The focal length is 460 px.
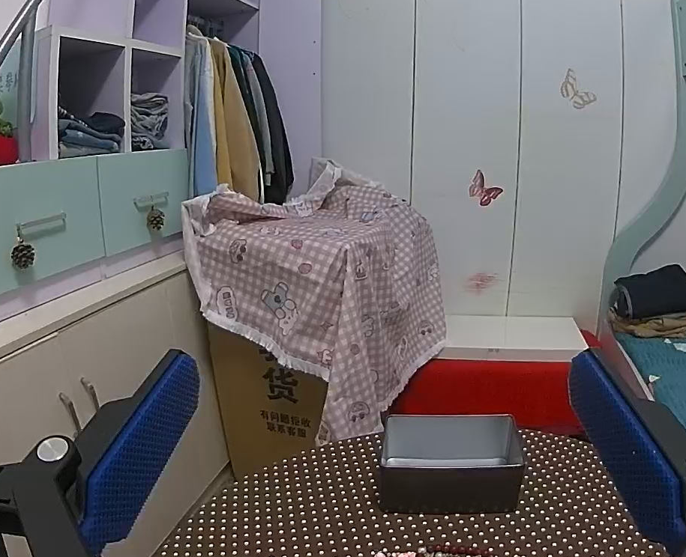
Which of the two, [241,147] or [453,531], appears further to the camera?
[241,147]

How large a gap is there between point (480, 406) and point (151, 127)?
1.377 metres

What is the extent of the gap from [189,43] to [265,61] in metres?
0.462

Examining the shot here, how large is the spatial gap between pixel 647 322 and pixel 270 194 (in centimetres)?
139.6

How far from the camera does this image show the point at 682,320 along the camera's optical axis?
4.222ft

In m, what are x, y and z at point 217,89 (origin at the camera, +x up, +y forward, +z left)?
(0.563, 1.295, 0.392)

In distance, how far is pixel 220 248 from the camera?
3.830 ft

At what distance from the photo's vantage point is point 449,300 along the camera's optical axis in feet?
5.919

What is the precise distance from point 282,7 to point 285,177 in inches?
26.80

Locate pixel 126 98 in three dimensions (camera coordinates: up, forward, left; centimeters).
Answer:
(43.8, 102.7, 56.3)

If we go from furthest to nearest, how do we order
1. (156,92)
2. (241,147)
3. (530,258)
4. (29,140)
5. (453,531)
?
(530,258) → (241,147) → (156,92) → (29,140) → (453,531)

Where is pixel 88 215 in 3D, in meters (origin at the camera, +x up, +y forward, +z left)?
(0.127, 0.953, 0.591)

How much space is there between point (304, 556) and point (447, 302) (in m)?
1.497

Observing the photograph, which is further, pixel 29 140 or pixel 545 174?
pixel 545 174

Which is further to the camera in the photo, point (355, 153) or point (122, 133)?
point (355, 153)

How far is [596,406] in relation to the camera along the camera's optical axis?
93 millimetres

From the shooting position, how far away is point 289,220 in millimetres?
1401

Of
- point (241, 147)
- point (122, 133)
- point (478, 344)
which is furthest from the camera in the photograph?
point (478, 344)

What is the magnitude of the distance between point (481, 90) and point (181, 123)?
3.464 ft

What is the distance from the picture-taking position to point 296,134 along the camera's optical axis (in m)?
1.707

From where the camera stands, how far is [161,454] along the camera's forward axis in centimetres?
9.6

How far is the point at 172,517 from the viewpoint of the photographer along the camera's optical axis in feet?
3.750

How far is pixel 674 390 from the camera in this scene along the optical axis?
1.018 m
